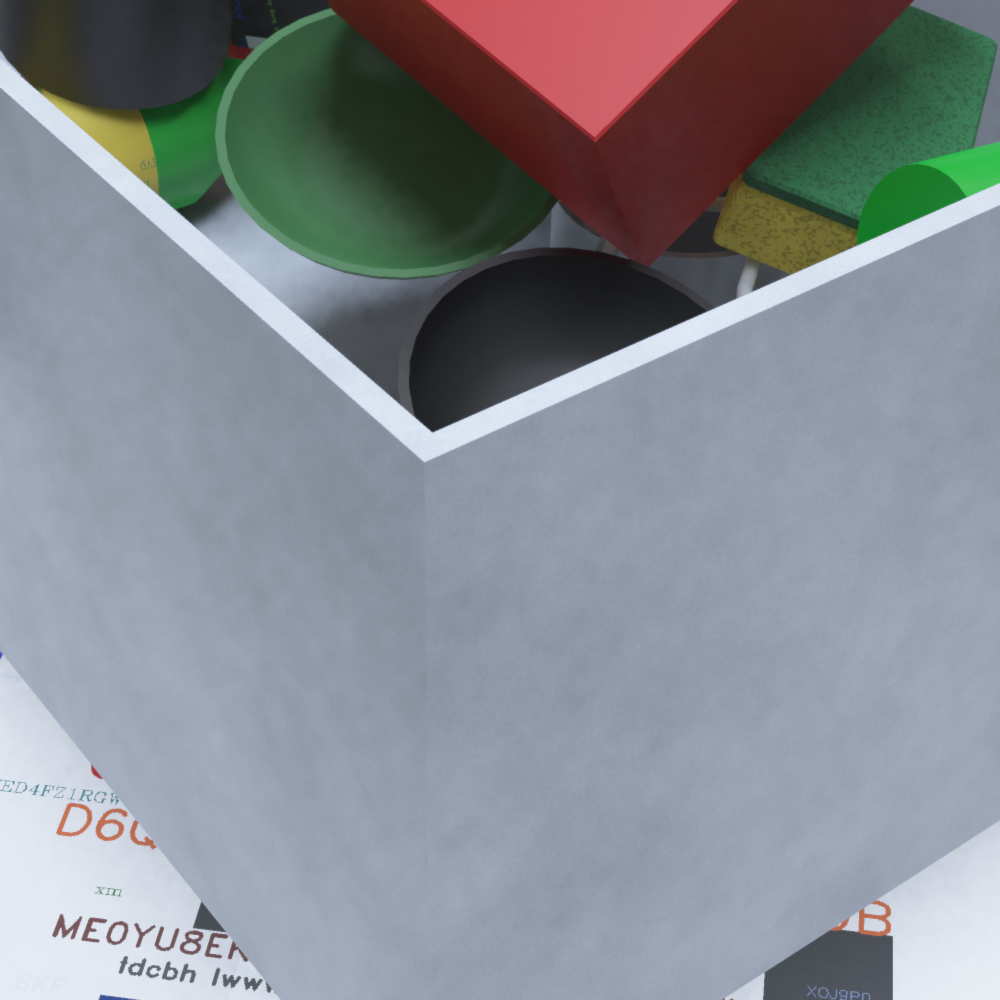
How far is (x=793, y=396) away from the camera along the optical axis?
413 mm

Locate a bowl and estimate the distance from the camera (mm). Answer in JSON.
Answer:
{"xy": [365, 160], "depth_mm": 677}

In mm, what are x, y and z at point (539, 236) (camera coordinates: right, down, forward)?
(15, -101, 808)

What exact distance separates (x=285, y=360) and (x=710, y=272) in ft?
0.996

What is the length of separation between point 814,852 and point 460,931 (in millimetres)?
121

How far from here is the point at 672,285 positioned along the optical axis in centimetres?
60.9

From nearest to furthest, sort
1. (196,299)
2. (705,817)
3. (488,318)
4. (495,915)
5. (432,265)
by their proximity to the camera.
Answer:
(196,299)
(495,915)
(705,817)
(488,318)
(432,265)

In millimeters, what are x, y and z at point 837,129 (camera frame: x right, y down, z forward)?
(103, -113, 641)

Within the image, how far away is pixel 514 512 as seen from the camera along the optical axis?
1.240 feet

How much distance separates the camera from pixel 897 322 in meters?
0.421

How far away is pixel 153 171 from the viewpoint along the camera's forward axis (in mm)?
774

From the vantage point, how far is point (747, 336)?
39.3cm

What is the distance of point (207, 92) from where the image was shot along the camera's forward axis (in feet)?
2.578

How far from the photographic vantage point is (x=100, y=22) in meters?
0.727

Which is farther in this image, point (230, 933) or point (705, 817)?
point (230, 933)

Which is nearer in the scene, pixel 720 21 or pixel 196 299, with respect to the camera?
pixel 196 299

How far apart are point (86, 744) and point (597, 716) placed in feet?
0.705

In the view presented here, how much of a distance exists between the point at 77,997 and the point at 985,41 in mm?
408
